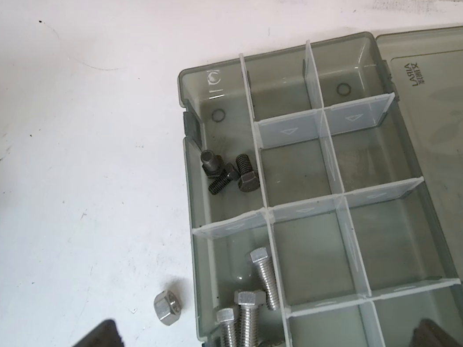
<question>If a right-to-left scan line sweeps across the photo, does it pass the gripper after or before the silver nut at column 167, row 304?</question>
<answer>before</answer>
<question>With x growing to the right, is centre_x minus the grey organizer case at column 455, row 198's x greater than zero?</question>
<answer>no</answer>
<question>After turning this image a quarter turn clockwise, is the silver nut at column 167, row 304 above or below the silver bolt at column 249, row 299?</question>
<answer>above</answer>
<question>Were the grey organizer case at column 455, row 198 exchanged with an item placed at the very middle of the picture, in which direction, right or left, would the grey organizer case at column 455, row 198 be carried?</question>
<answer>left</answer>
